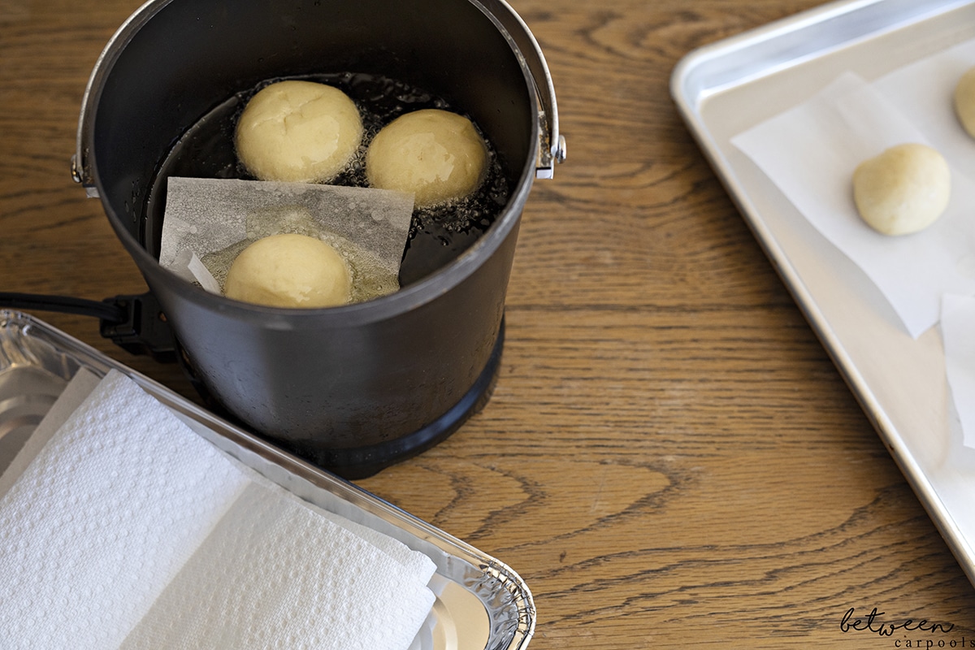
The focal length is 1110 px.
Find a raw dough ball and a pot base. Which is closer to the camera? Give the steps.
Raw dough ball: pixel (288, 273), depth ≈ 55.1 cm
Pot base: pixel (390, 448), depth ≈ 64.4 cm
Comparison: 55.1 < 64.4
Closer: raw dough ball
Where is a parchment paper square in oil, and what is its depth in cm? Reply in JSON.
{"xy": [283, 210], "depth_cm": 59.5}
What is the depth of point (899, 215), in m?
0.729
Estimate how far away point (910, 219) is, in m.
0.732
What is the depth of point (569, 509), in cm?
65.8
